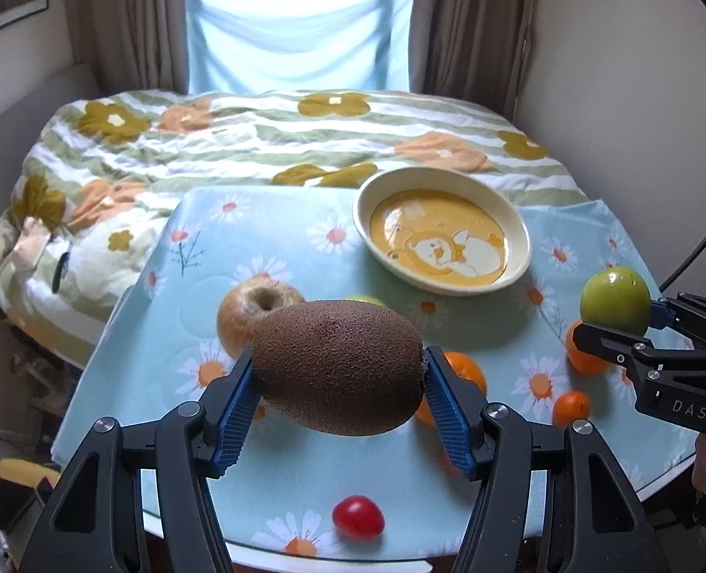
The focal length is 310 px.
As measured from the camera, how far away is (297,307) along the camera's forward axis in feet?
0.339

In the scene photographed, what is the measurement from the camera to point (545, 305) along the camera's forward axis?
28.5 centimetres

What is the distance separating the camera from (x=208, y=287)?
281 millimetres

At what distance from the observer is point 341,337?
0.300 ft

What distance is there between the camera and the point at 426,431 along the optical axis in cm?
21.1

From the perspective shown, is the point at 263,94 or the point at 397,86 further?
the point at 397,86

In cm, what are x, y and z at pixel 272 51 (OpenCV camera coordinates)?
(-38.3, -112.4, 113.1)

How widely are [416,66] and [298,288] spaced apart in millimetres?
1405

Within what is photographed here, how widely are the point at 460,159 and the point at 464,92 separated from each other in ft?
2.498

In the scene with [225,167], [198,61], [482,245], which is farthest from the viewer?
[198,61]

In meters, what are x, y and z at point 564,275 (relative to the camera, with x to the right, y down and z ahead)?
(0.260, -0.010, 0.313)

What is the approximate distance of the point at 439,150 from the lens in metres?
0.812

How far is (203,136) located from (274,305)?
0.915 metres

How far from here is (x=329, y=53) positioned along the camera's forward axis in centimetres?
117.7

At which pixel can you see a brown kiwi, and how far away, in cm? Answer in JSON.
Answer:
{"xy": [339, 367], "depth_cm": 8.7}

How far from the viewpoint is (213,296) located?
0.275m

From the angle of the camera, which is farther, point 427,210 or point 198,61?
point 198,61

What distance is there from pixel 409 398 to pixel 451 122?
112.4 centimetres
